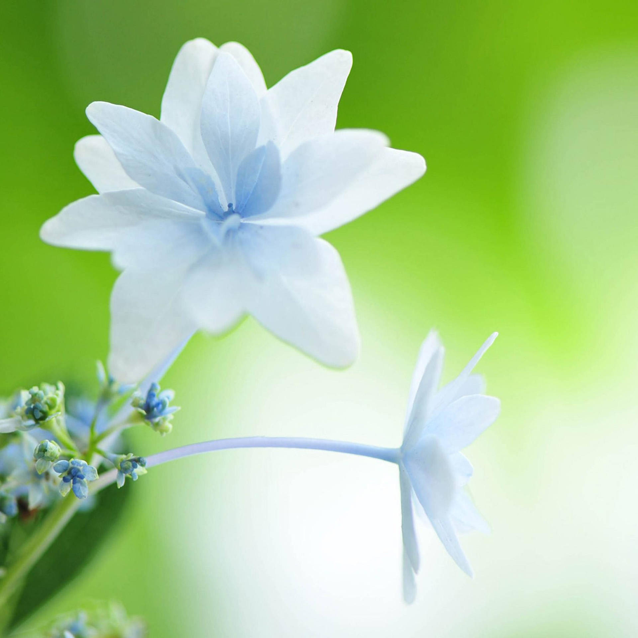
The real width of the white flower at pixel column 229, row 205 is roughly 0.04 m.
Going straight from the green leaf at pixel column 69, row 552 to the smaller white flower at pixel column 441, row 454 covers 0.08 m.
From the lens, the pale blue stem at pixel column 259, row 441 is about 0.12 m away.
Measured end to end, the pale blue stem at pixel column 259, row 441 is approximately 0.04 m.
